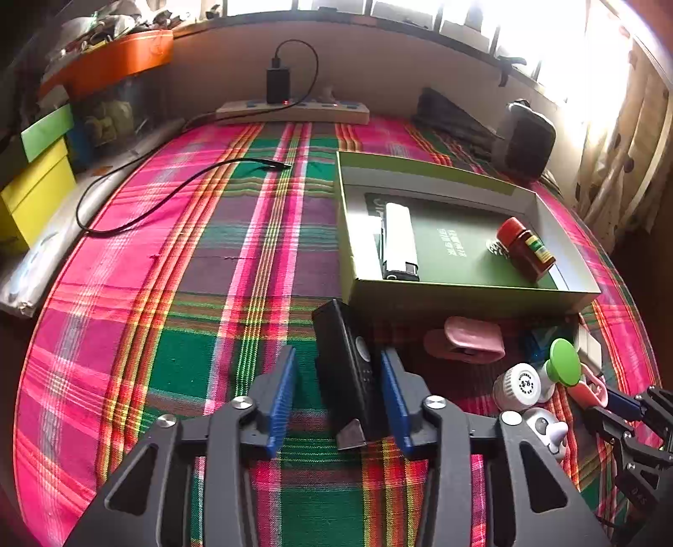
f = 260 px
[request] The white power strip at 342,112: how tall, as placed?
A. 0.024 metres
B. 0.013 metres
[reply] A
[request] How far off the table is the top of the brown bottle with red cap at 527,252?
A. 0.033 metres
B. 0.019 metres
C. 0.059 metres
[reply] A
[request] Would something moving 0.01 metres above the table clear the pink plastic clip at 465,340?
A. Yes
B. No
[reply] B
